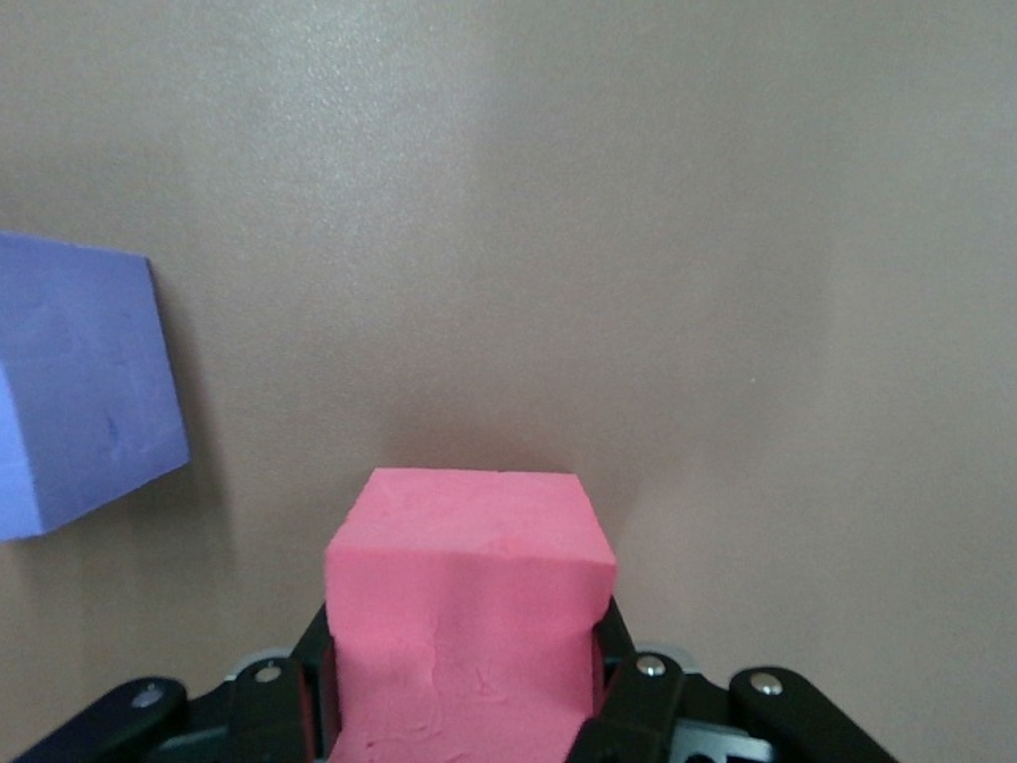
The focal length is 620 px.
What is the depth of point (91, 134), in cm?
16.5
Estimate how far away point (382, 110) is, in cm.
16.8
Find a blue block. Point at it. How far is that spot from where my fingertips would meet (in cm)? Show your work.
Where the fingertips would meet: pixel (471, 608), depth: about 16.4 cm
Blue block: pixel (89, 412), depth: about 13.6 cm
Forward = object depth - fingertip depth = 13.6 - 16.4 = -2.8 cm
Right of the fingertips: about -8.4 cm
Down from the fingertips: about -5.3 cm
Straight-line distance = sqrt(forward^2 + right^2 + down^2) = sqrt((-2.8)^2 + (-8.4)^2 + (-5.3)^2) = 10.3 cm
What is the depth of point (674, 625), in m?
0.193
